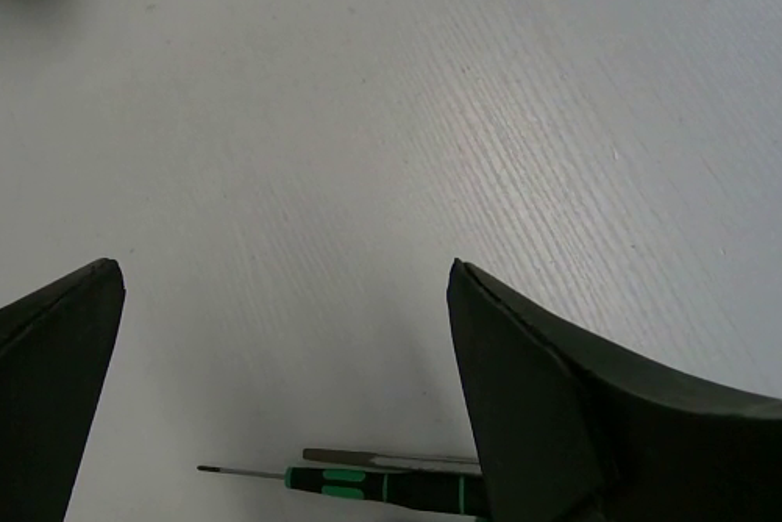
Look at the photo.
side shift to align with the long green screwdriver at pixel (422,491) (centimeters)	right: 5.9
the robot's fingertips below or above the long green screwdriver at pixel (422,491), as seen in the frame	above
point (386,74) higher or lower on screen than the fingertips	higher
